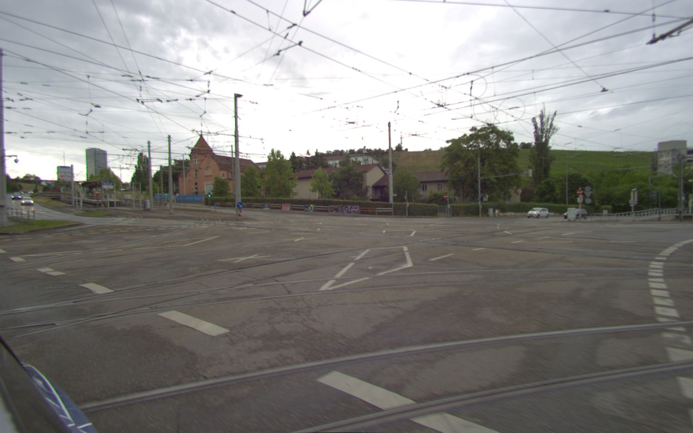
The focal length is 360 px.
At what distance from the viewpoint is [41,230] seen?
9.45 meters

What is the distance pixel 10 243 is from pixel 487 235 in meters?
12.0

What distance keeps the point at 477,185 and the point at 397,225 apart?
54.2 meters

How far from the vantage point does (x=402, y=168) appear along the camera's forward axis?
5334cm

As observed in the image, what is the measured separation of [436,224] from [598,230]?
6.80 meters

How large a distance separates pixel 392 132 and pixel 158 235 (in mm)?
42963

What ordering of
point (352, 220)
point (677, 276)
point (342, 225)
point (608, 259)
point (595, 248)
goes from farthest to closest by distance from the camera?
point (352, 220) → point (342, 225) → point (595, 248) → point (608, 259) → point (677, 276)

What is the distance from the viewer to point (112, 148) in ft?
148

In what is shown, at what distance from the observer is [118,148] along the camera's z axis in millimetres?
45525

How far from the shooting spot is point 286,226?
1284cm

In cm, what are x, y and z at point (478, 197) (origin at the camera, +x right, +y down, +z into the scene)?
(2163, -278, 5673)

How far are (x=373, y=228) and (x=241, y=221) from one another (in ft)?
17.8

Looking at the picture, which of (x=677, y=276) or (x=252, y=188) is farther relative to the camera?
(x=252, y=188)

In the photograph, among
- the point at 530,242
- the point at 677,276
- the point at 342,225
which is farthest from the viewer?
the point at 342,225

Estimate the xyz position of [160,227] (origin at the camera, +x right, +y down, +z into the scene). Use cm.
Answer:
(-557, 38, 1109)

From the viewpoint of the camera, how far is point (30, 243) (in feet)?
23.7

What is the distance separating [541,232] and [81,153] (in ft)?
232

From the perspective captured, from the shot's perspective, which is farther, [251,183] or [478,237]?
[251,183]

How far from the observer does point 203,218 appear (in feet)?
50.1

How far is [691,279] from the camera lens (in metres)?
5.66

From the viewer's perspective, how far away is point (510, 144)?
6133cm

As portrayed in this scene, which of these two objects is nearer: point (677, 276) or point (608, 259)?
point (677, 276)

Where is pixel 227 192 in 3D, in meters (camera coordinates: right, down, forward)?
(-22.60, -4.46, 71.48)
